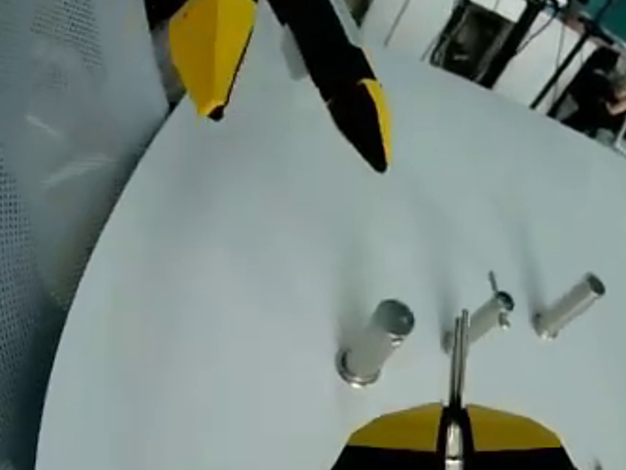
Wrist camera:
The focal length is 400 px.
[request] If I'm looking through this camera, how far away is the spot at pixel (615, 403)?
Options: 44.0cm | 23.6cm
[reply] 23.6cm
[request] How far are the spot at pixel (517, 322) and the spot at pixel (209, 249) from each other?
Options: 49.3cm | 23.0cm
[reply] 23.0cm
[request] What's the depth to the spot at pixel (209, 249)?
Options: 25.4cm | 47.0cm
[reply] 25.4cm
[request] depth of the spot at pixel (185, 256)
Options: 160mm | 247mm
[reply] 247mm
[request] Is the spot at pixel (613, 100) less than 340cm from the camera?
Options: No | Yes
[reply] Yes
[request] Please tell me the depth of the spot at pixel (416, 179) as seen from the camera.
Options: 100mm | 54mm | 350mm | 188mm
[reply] 350mm
